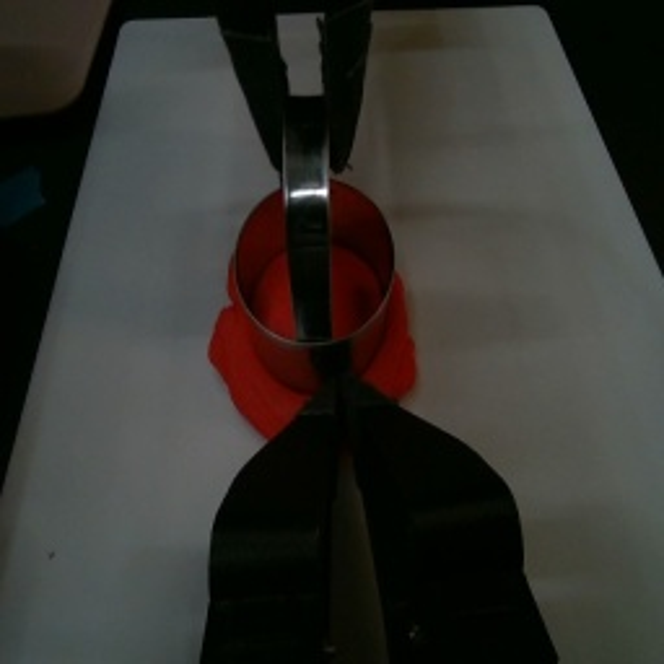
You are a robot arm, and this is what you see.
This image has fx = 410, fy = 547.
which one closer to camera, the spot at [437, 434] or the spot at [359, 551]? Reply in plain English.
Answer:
The spot at [437, 434] is closer.
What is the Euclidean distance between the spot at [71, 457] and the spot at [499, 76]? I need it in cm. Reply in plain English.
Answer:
Best guess: 25.3 centimetres.
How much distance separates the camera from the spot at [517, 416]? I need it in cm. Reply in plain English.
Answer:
Depth: 15.2 centimetres.
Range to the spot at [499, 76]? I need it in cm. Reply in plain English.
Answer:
Roughly 22.9 centimetres.
